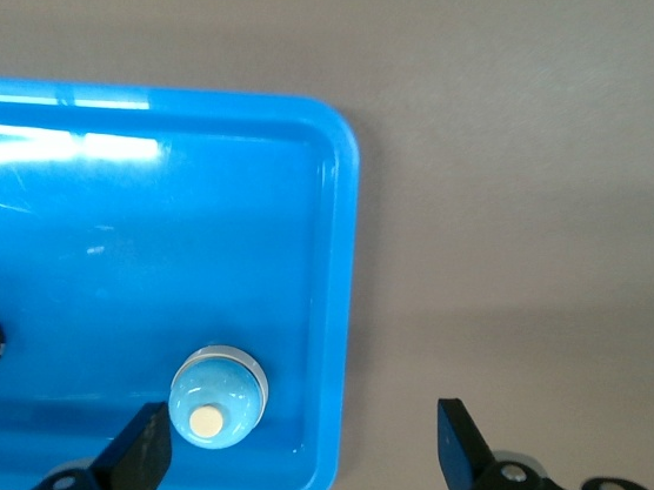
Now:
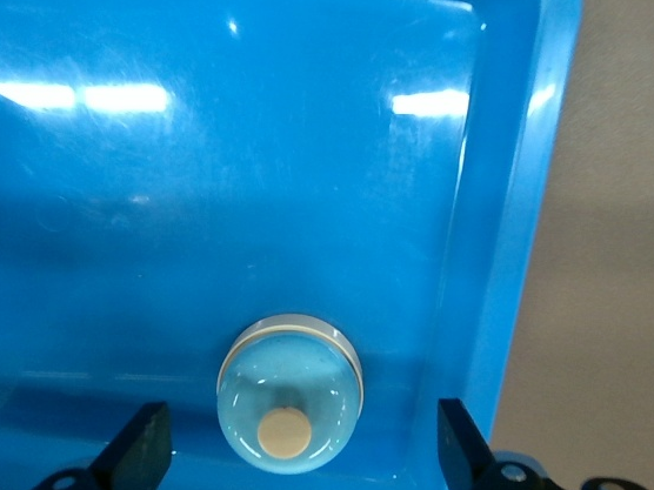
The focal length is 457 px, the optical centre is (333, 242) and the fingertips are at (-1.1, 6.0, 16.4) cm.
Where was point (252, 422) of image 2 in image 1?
[187, 415]
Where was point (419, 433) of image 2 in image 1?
[310, 418]
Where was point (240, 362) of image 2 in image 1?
[181, 378]
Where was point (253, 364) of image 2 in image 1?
[190, 379]
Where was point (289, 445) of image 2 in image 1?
[210, 429]
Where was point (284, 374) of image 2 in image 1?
[207, 384]
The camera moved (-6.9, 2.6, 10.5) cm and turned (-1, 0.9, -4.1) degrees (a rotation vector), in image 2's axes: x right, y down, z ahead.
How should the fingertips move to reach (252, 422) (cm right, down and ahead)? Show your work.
Match in image 1: (187, 415)
Lens distortion: small
With the camera's turn undone = (187, 415) rotated by (1, -0.9, 4.1) degrees = (168, 396)
Disparity in x = 168 − 252 = -84 px
Pixels from centre = 168 − 333 = -165 px
Depth = (focal length × move right − pixels from centre × move ahead) / disparity = (457 × (-6.9) − (-165) × 10.5) / (-84) = (-3153.3 − (-1732.5)) / (-84) = -1420.8 / (-84) = 16.9 cm
Right of the camera = (x − centre x) × depth / focal length = (252 − 333) × 16.9 / 457 = -3.0 cm
Down from the camera = (y − centre y) × depth / focal length = (422 − 242) × 16.9 / 457 = 6.7 cm
From the fingertips = (right, down, depth) − fingertips = (-3.0, 6.7, 16.9) − (-1.1, 6.0, 16.4) = (-1.9, 0.7, 0.5) cm
Between the fingers? yes
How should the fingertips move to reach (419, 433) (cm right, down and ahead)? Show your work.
Match in image 1: (310, 418)
Lens distortion: small
With the camera's turn undone = (310, 418) rotated by (1, -0.9, 4.1) degrees = (291, 407)
Disparity in x = 291 − 419 = -128 px
Pixels from centre = 291 − 333 = -42 px
Depth = (focal length × move right − pixels from centre × move ahead) / disparity = (457 × (-6.9) − (-42) × 10.5) / (-128) = (-3153.3 − (-441)) / (-128) = -2712.3 / (-128) = 21.2 cm
Right of the camera = (x − centre x) × depth / focal length = (419 − 333) × 21.2 / 457 = 4.0 cm
Down from the camera = (y − centre y) × depth / focal length = (433 − 242) × 21.2 / 457 = 8.9 cm
From the fingertips = (right, down, depth) − fingertips = (4.0, 8.9, 21.2) − (-1.1, 6.0, 16.4) = (5.1, 2.9, 4.8) cm
Between the fingers? no
